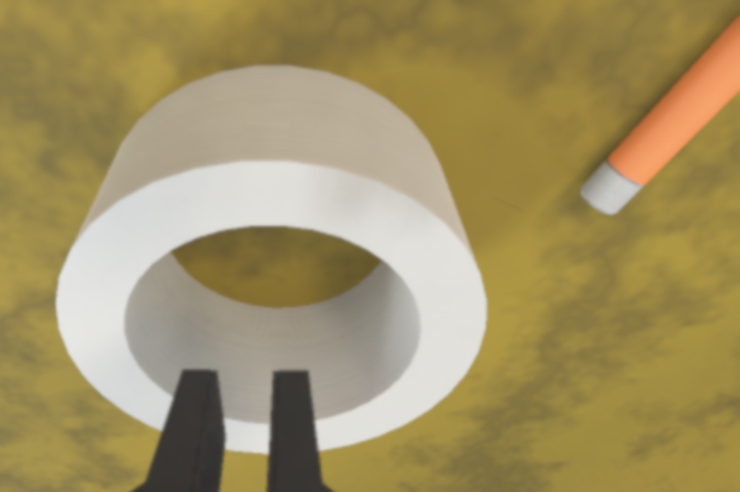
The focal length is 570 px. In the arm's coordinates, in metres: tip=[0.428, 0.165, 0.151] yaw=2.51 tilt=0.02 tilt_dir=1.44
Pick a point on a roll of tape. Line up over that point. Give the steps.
Roll of tape: at (274, 175)
Spot straight below the gripper: (266, 169)
Error right in the picture ≈ 0.005 m
Error up in the picture ≈ 0.029 m
Picture right, in the arm's axes = (cos(yaw), sin(yaw)) = (cos(2.51), sin(2.51)) = (-0.807, 0.590)
Picture up, in the arm's axes = (-sin(yaw), cos(yaw)) = (-0.590, -0.807)
Move = error right × picture right + error up × picture up = 0.005 × (-0.807, 0.590) + 0.029 × (-0.590, -0.807) = (-0.021, -0.020) m
Target = tip + move = (0.428, 0.165) + (-0.021, -0.020) = (0.407, 0.145) m
Distance to move = √((-0.021)² + (-0.020)²) = 0.029 m
Lined up already (within 0.02 m)? 0.029 ≥ 0.02, so no
